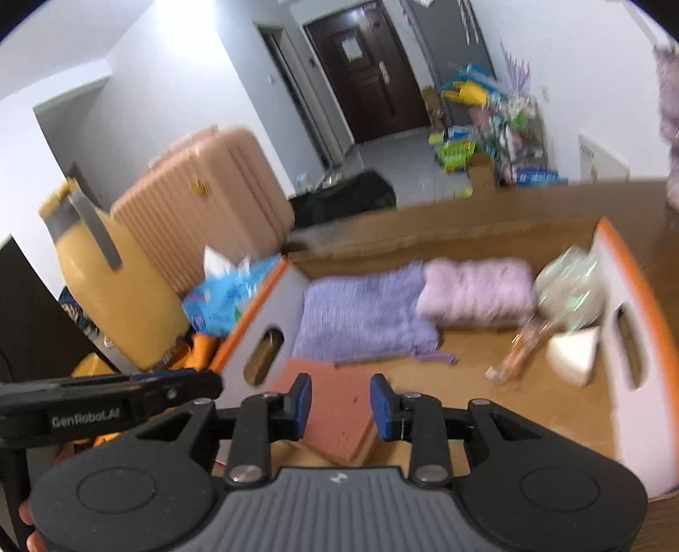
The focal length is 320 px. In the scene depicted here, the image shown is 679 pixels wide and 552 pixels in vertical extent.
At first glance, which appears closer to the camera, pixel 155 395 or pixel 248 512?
pixel 248 512

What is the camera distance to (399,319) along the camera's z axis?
27.5cm

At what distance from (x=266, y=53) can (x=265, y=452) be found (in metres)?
3.53

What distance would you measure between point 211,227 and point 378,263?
0.27 m

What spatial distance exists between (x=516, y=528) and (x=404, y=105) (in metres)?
4.63

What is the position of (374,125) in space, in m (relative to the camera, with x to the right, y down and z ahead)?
(0.485, -2.574, 3.936)

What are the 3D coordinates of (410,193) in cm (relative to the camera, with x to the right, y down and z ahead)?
(55.3, -89.7, 235.1)

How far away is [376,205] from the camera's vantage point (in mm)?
1059

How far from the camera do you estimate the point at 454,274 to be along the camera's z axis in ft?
0.85

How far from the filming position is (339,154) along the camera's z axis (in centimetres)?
365.6

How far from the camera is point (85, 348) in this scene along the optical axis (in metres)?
0.41

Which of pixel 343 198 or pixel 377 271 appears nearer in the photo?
pixel 377 271

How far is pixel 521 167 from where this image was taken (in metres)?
1.53

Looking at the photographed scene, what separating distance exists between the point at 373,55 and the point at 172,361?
14.721ft

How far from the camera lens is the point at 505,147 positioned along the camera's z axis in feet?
5.07

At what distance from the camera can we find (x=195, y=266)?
491 millimetres

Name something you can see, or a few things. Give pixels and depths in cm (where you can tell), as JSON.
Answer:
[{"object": "purple knit cloth", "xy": [361, 319], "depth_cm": 28.1}, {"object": "cardboard box", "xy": [611, 272]}]

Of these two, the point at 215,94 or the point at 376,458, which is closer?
the point at 376,458
